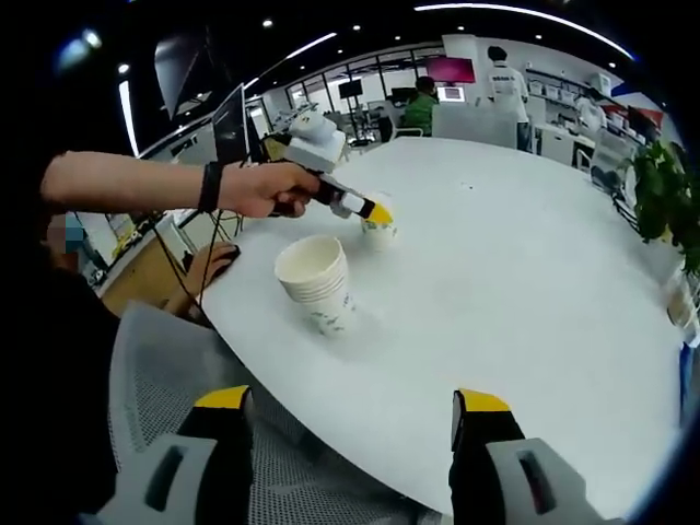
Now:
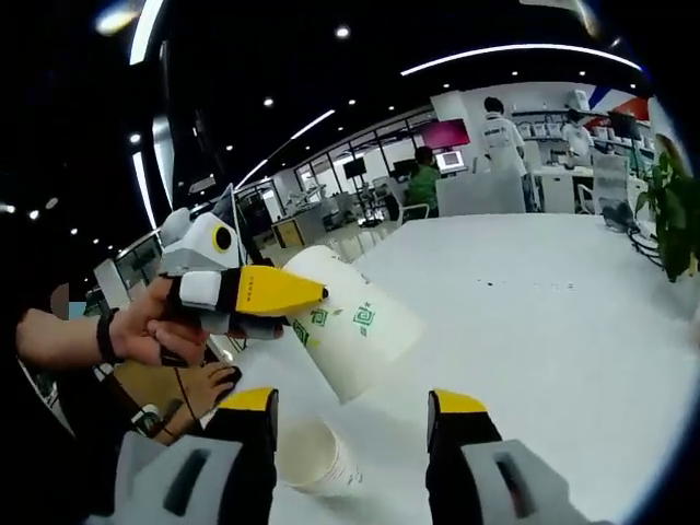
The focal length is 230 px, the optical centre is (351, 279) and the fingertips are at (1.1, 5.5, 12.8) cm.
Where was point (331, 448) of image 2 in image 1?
[334, 250]
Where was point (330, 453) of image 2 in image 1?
[333, 253]
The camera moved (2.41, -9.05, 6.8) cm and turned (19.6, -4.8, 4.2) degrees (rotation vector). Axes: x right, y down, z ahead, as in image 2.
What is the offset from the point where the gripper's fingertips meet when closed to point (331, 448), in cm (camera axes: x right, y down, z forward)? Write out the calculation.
Same point in image 1: (334, 250)
Lens distortion: too large to triangulate
Depth ≈ 16.8 cm
Right of the camera ≈ -1.8 cm
Down from the camera ≈ 15.5 cm
From the fingertips = (right, down, depth) − fingertips = (-1.8, 15.5, 16.8) − (1.1, 5.5, 12.8) = (-2.9, 10.0, 4.0) cm
Between the fingers? no
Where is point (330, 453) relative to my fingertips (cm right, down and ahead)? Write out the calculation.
Same point in image 1: (333, 253)
Lens distortion: too large to triangulate
Depth ≈ 16.4 cm
Right of the camera ≈ -1.9 cm
Down from the camera ≈ 15.7 cm
From the fingertips = (right, down, depth) − fingertips = (-1.9, 15.7, 16.4) − (1.1, 5.5, 12.8) = (-3.0, 10.2, 3.6) cm
Between the fingers? no
